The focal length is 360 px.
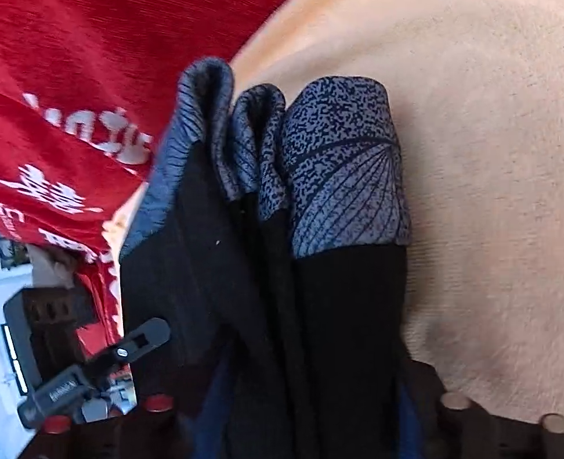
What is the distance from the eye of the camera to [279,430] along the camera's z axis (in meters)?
0.095

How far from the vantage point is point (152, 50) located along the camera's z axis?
18.8 cm

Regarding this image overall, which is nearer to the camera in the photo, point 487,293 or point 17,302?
point 487,293

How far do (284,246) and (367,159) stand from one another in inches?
1.36

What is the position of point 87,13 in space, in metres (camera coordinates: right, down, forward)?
(-0.108, -0.118, 0.147)

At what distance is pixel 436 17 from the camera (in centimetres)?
10.8

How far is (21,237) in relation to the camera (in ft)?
3.995

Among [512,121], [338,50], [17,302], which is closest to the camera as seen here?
[512,121]

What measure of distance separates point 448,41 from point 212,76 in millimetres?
86

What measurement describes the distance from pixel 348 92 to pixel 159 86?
174 mm

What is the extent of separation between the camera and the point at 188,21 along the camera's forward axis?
169mm

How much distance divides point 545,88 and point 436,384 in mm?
91

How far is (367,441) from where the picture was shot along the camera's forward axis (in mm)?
85

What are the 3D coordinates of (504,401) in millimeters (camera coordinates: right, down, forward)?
(71, 55, 88)

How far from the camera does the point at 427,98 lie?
0.382ft

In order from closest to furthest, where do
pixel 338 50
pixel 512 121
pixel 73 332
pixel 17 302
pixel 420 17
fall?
pixel 512 121 → pixel 420 17 → pixel 338 50 → pixel 17 302 → pixel 73 332

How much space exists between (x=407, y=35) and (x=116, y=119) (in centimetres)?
23.7

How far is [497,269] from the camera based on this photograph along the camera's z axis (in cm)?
9.5

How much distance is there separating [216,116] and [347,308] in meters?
0.075

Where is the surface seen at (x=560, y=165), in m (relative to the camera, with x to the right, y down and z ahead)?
(0.078, -0.019, 0.077)

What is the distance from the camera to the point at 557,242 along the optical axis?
0.256 ft

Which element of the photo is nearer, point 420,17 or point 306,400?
point 306,400

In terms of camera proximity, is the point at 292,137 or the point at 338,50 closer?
the point at 292,137
